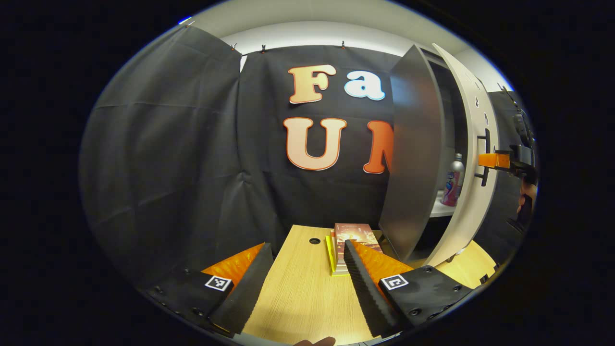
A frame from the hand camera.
the cabinet at x=413, y=154 depth value (cm): 42.0
camera range to point x=279, y=129 (cm): 82.6
camera-to-point x=431, y=126 distance (cm): 30.1
range delta point x=296, y=163 minus point x=429, y=135 (cm): 51.7
range the cabinet at x=413, y=154 to point x=291, y=86 (cm): 75.5
distance point x=429, y=135 to point x=431, y=126 (cm): 3.2
